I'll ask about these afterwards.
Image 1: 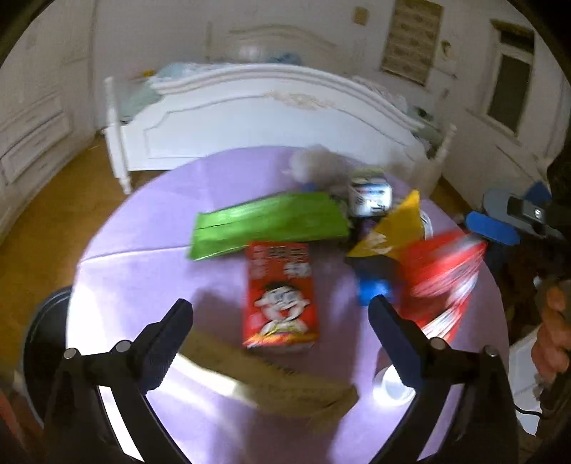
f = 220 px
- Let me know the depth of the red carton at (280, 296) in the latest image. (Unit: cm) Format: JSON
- {"value_cm": 14.5}
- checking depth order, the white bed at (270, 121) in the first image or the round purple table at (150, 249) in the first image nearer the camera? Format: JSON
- {"value": "round purple table"}
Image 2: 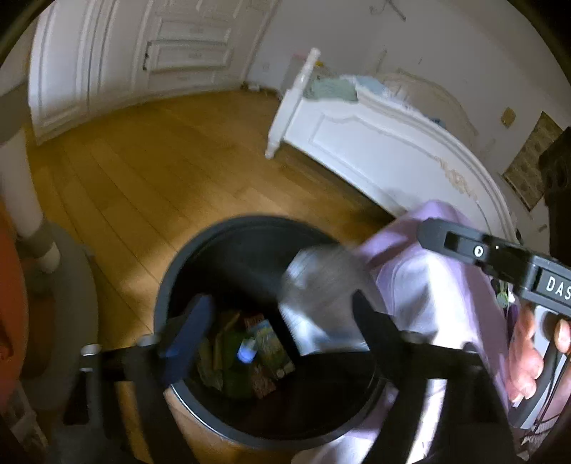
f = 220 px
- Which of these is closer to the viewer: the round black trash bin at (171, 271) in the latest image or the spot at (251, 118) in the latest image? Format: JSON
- {"value": "round black trash bin at (171, 271) in the latest image"}
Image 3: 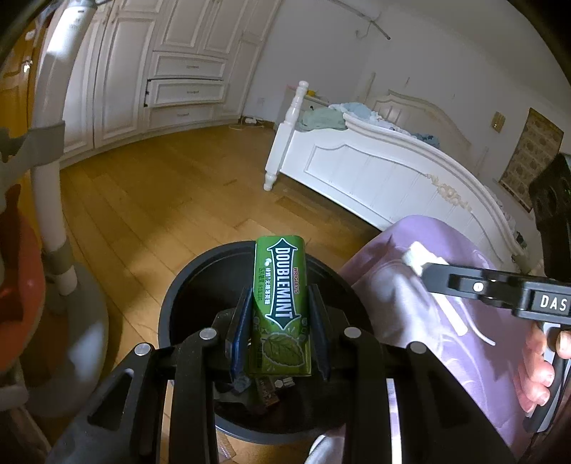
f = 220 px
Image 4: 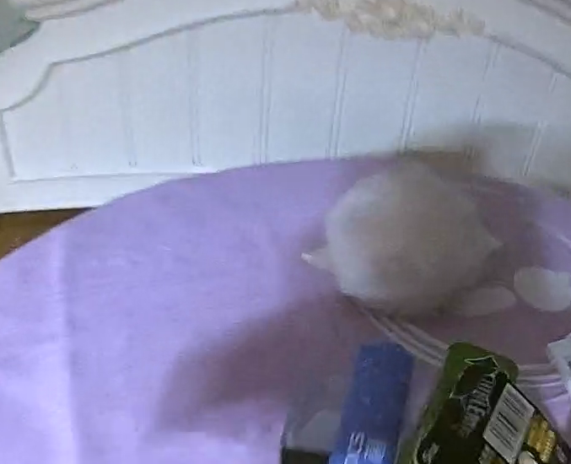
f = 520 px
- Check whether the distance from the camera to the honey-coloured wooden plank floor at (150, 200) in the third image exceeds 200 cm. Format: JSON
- {"value": false}
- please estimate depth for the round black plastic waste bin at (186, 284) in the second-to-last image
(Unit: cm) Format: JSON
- {"value_cm": 24.2}
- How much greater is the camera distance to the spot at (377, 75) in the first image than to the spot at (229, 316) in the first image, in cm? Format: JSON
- {"value_cm": 201.7}
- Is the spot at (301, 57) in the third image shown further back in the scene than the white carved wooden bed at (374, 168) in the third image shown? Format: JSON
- {"value": true}
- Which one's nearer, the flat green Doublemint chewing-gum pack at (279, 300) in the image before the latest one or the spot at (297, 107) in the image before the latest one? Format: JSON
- {"value": "flat green Doublemint chewing-gum pack at (279, 300) in the image before the latest one"}
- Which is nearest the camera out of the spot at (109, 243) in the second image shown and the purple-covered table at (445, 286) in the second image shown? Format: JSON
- {"value": "purple-covered table at (445, 286) in the second image shown"}
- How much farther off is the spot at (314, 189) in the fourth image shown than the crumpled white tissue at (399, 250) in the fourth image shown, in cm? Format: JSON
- {"value_cm": 9.8}
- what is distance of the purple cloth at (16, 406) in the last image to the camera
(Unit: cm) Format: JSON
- {"value_cm": 17.3}
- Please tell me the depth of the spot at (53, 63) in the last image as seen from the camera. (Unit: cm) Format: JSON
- {"value_cm": 87.4}
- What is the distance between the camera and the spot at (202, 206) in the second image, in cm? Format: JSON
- {"value_cm": 81.4}
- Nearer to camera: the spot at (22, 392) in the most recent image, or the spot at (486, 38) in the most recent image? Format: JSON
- {"value": "spot at (22, 392) in the most recent image"}
